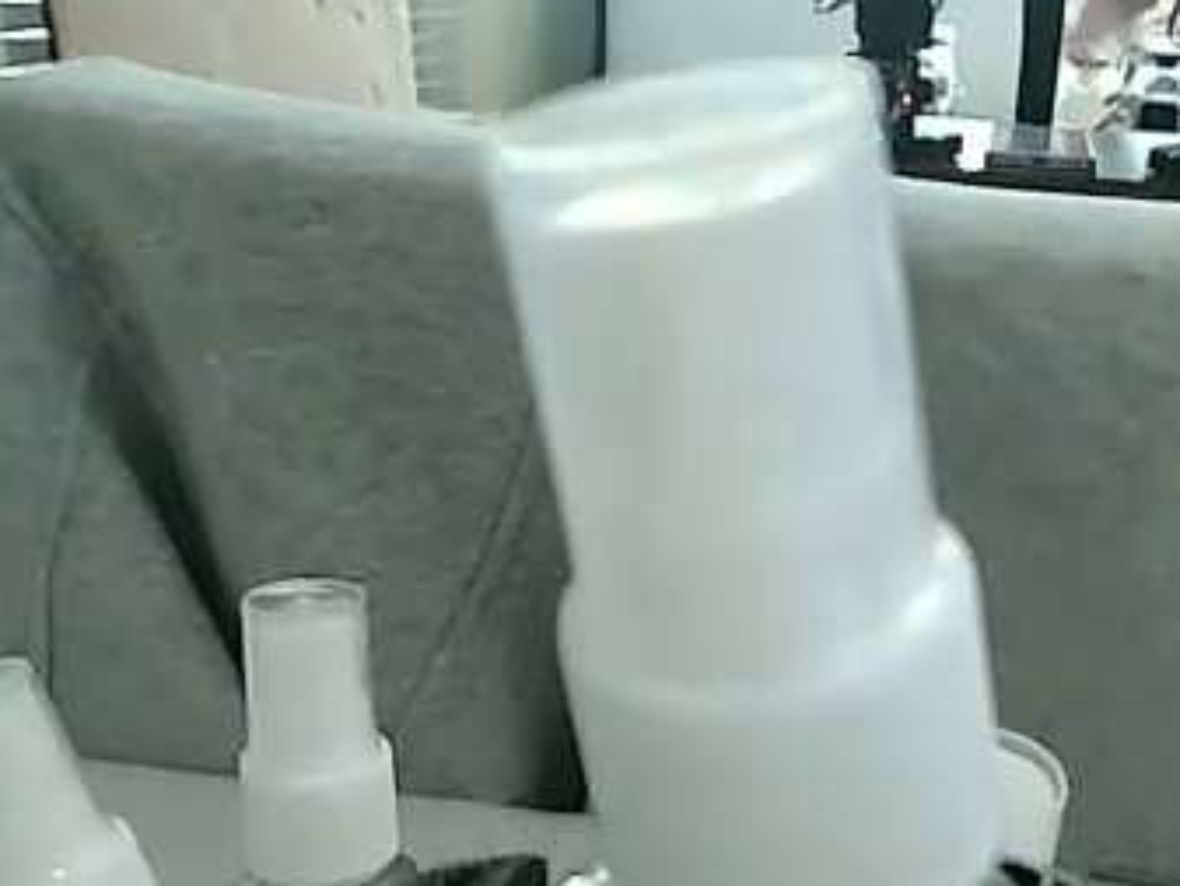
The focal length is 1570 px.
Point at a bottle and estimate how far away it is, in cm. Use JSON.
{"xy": [320, 824], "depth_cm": 23.0}
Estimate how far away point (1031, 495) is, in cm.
35.2
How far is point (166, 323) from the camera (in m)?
0.377
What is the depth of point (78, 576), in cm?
42.1
